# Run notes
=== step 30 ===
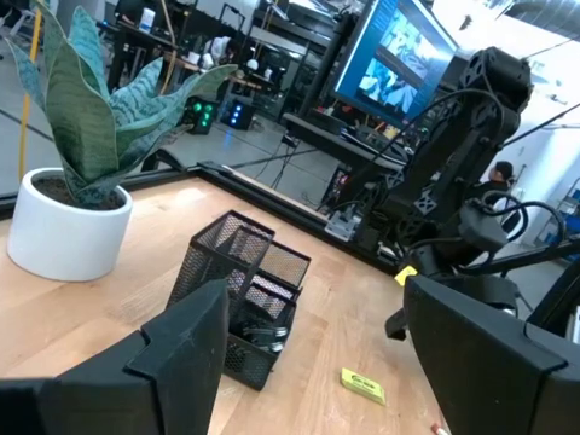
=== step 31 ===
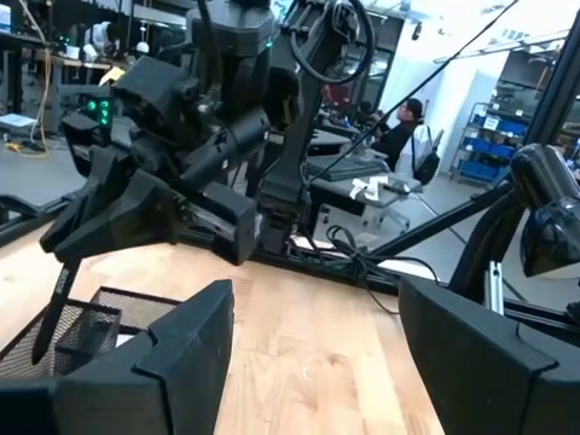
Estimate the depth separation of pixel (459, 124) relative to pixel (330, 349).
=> 449.1 cm
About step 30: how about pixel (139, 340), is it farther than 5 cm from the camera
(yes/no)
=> yes
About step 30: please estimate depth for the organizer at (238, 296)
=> 31.9 cm
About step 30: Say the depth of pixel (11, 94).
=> 354.8 cm
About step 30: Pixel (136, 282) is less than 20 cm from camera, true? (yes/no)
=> no
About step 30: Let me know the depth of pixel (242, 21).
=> 482.2 cm
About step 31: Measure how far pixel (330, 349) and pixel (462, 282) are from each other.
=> 28.5 cm
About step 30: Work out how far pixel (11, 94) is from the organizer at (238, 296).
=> 429.4 cm
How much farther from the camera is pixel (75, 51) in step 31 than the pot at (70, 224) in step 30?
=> 394.4 cm
